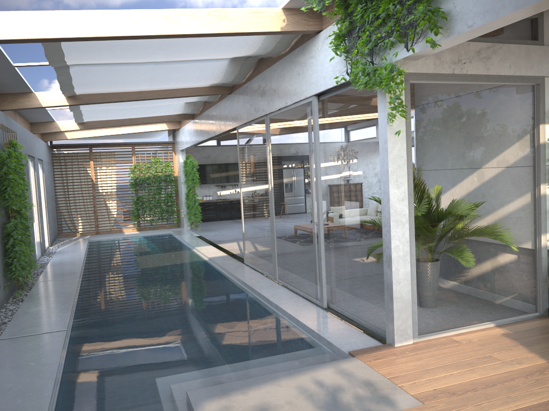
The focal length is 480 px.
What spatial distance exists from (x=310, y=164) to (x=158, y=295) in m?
3.34

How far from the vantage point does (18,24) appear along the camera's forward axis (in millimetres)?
4554

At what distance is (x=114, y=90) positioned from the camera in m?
8.66

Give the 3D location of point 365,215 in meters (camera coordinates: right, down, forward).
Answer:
(0.99, 0.11, 5.17)

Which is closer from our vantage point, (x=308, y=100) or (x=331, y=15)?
(x=331, y=15)

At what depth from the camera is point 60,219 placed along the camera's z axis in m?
17.2

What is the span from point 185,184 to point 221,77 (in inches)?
324

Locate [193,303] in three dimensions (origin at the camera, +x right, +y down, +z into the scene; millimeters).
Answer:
(-1195, 1439, 6992)

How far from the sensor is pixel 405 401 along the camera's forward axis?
3.56 metres

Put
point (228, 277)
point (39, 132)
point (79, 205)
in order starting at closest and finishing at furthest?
point (228, 277)
point (39, 132)
point (79, 205)

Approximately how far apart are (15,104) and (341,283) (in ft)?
21.3

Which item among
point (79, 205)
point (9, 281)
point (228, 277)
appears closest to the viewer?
point (9, 281)

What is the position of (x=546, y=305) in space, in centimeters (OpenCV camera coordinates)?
(305, 113, 533)

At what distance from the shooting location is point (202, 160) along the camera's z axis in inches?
756

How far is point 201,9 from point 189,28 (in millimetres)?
245

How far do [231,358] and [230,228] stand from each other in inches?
446

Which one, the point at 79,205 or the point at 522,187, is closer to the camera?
the point at 522,187

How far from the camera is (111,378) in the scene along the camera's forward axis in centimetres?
446

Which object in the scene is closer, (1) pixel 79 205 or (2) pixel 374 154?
(2) pixel 374 154

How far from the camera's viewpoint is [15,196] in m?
7.65

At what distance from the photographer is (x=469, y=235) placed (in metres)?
4.97

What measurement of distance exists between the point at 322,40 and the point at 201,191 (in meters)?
14.1

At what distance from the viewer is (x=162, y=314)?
21.3 ft
